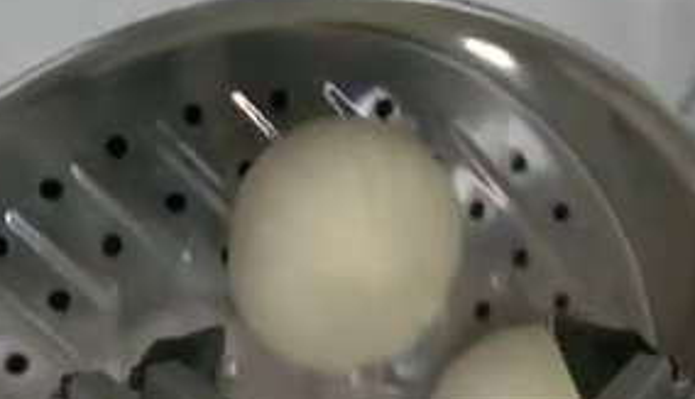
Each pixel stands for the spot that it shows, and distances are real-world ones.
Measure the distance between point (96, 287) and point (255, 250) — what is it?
0.185ft

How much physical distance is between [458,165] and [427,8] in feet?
0.310

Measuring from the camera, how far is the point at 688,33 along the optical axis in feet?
1.552

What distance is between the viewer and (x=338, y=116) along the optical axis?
262mm

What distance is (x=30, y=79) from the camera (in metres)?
0.170

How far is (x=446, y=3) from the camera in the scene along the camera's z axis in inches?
7.58

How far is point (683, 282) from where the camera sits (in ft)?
0.930

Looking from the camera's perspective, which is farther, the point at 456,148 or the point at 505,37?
the point at 456,148

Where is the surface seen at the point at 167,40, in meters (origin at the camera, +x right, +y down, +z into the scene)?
(-0.040, -0.036, 0.180)

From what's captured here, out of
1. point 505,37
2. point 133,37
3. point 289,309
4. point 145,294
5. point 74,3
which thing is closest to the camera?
point 133,37

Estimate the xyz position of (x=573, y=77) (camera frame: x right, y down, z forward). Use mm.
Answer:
(60, -33, 212)

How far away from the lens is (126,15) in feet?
1.260

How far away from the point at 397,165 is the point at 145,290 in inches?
3.50

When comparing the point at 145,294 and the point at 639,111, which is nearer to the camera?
the point at 639,111

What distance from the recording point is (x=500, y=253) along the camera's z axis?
287 millimetres

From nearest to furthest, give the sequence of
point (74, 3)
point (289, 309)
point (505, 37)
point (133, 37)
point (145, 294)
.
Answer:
point (133, 37) → point (505, 37) → point (289, 309) → point (145, 294) → point (74, 3)

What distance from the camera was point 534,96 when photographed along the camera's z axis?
270mm

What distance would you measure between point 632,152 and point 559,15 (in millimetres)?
216

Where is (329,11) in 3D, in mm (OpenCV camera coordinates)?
(-4, -44, 188)

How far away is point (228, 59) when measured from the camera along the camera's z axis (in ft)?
0.821

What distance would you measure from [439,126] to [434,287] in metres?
0.062

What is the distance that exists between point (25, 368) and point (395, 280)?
0.386 feet
